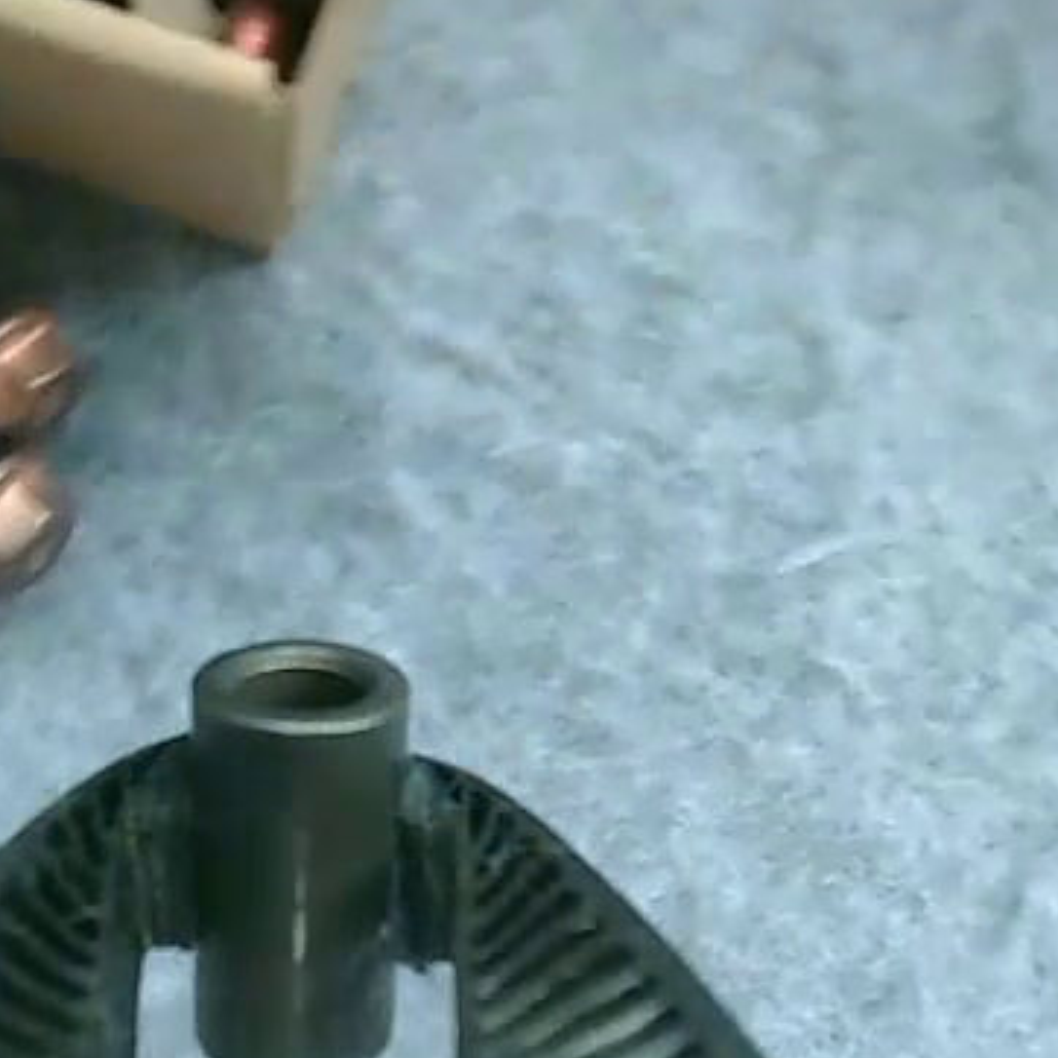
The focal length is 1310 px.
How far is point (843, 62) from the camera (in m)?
0.189
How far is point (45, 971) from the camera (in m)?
0.091
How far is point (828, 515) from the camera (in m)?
0.183
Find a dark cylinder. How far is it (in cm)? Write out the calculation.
Position in the image: (296, 752)
Endpoints: (194, 866), (393, 866)
Size in pixels = 393 - 194 = 199 px
Actual size ~ 1.6 cm
Depth = focal length * actual size / size in pixels = 1310 * 1.6 / 199 = 10.5 cm
